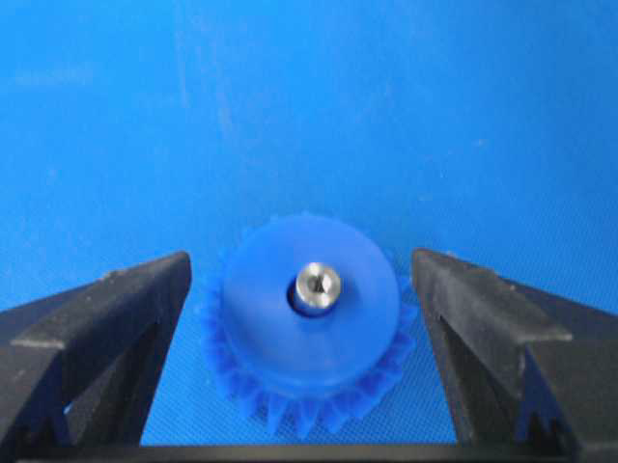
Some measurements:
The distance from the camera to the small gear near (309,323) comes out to 16.5 centimetres.
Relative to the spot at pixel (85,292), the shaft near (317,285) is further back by 4.9 centimetres.
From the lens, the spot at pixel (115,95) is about 24.3 centimetres away.
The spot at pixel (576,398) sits 7.9 centimetres from the camera.
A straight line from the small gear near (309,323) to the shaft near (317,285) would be 1.0 centimetres long.
